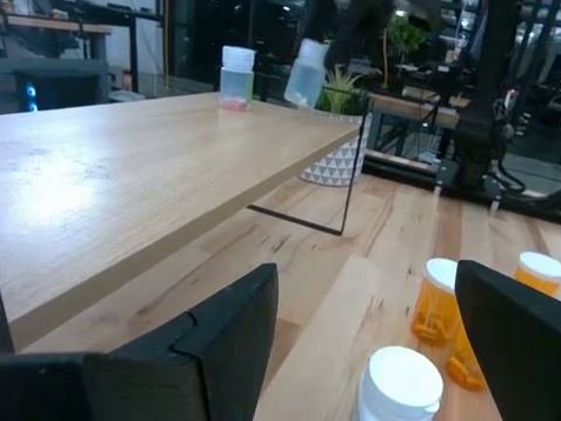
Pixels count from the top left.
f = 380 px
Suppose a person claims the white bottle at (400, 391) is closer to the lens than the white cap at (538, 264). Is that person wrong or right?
Right
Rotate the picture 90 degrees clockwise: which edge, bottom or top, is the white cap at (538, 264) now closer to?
Bottom
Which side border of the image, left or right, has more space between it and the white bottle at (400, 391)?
Left
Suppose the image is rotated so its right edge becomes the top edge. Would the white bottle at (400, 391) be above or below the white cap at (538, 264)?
Below
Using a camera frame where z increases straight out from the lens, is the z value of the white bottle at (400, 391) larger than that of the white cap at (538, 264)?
No
